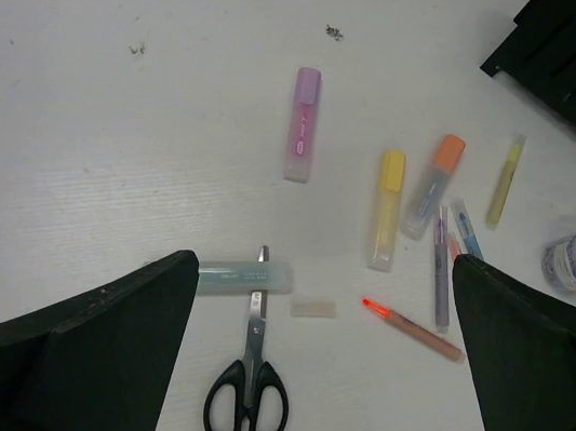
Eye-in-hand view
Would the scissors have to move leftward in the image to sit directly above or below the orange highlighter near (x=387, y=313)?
no
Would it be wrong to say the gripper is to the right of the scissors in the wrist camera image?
no
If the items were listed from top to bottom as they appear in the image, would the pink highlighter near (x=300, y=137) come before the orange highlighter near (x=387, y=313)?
yes
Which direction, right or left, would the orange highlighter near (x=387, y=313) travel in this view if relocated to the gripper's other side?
left
